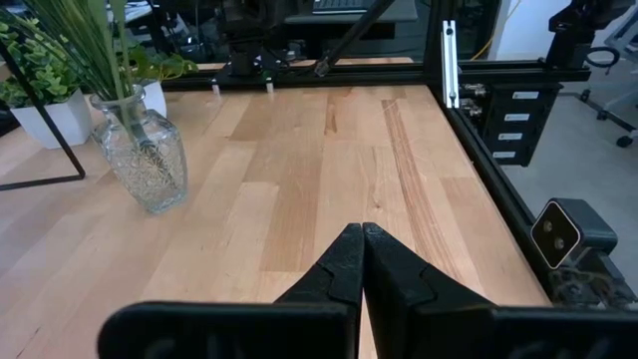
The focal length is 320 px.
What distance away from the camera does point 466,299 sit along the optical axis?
0.192 ft

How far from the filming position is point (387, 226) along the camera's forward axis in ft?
1.05

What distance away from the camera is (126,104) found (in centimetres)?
28.5

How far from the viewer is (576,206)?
0.25 m

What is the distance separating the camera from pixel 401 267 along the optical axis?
0.07 meters

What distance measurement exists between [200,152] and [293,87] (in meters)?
0.26

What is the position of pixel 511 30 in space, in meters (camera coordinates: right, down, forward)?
(1.687, -1.353, 2.833)

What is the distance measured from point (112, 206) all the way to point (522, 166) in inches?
29.66

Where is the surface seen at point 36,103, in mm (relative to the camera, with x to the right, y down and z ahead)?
(-317, -88, 354)

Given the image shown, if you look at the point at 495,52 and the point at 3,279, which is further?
the point at 495,52

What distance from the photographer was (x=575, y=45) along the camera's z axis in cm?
56.6

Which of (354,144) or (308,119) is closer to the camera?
(354,144)

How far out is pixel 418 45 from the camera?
919mm

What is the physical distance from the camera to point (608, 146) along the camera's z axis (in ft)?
6.70

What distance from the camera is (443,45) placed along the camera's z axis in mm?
548

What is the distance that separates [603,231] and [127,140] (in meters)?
0.39

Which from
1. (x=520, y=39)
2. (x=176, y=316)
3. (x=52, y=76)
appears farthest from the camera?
(x=520, y=39)

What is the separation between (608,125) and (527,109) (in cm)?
232.6

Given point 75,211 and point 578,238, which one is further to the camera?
point 75,211

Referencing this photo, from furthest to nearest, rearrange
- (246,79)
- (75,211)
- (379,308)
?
(246,79)
(75,211)
(379,308)

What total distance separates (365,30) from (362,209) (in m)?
0.37

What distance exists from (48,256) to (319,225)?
0.863 ft

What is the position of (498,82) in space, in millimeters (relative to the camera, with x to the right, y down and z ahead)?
(339, -192, 612)
